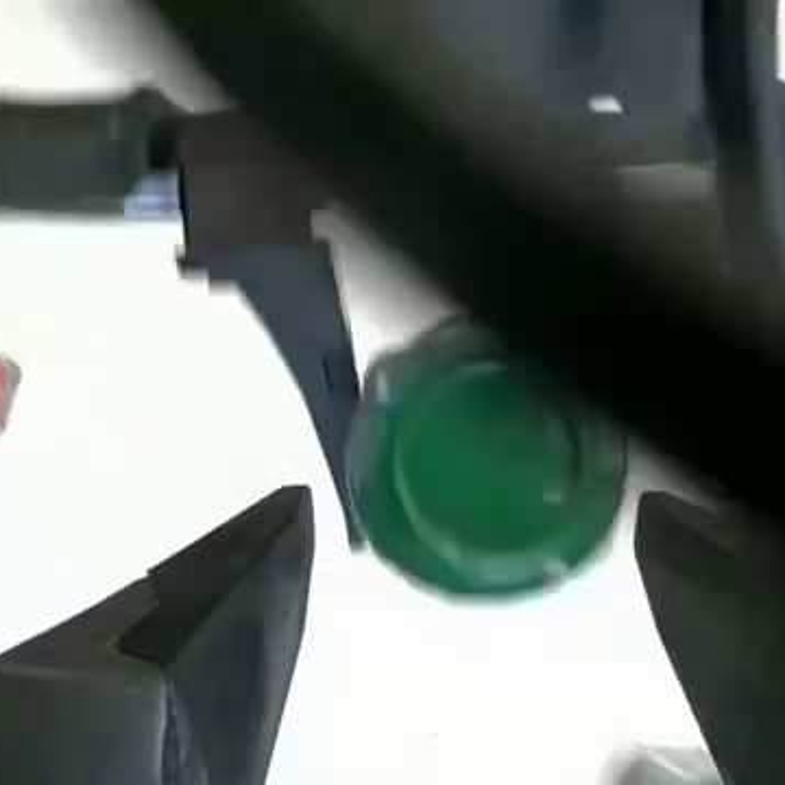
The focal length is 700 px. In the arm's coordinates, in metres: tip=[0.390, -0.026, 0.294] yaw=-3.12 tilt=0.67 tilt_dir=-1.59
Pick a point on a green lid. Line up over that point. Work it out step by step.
Green lid: pixel (482, 472)
Going straight down, the gripper lands at: (477, 518)
Offset right in the picture ≈ 0.001 m
Offset up in the picture ≈ 0.007 m
Picture right, in the arm's axes = (cos(yaw), sin(yaw)) = (cos(-3.12), sin(-3.12)) = (-1.000, -0.022)
Picture up, in the arm's axes = (-sin(yaw), cos(yaw)) = (0.022, -1.000)
Move = offset right * picture right + offset up * picture up = 0.001 * (-1.000, -0.022) + 0.007 * (0.022, -1.000) = (-0.001, -0.007) m
Target = tip + move = (0.390, -0.026) + (-0.001, -0.007) = (0.389, -0.033) m
Length of the move = sqrt((-0.001)^2 + (-0.007)^2) = 0.007 m
Lined up before the move (within 0.02 m)? 0.007 < 0.02, so yes
